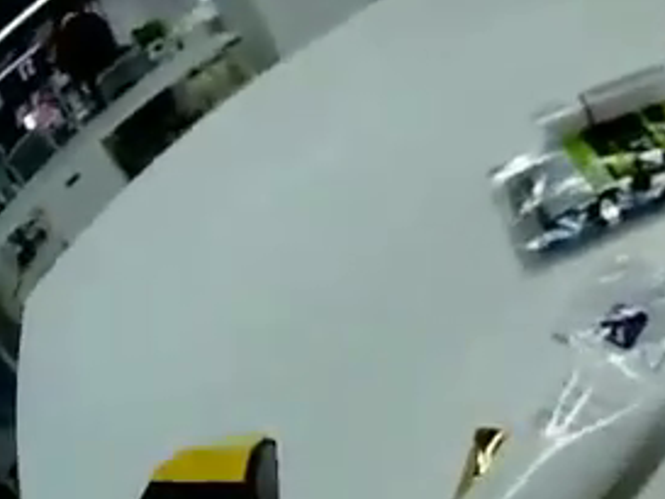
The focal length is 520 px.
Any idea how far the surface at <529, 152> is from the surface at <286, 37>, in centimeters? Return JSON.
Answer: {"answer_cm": 254}
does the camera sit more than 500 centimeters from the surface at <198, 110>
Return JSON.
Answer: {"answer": false}
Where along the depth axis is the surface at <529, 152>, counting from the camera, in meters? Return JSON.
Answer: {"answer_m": 0.38}
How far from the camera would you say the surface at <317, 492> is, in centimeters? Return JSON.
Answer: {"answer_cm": 27}
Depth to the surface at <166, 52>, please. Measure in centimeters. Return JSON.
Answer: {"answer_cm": 456}
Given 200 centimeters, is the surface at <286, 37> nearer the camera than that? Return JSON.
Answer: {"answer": false}
